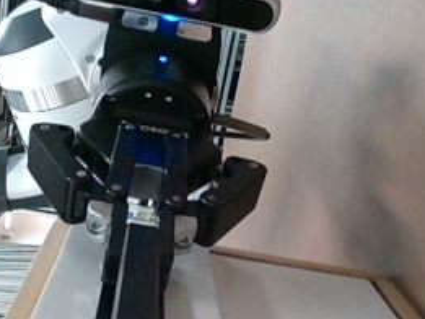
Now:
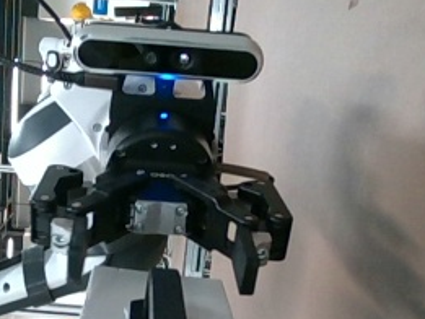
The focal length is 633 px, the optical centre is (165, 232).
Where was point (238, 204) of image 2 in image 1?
moved
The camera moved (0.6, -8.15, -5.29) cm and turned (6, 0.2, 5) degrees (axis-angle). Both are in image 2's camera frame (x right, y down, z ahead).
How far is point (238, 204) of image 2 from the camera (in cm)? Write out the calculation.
In image 1: it moved, so can't triangulate
Estimated depth ≈ 35.5 cm
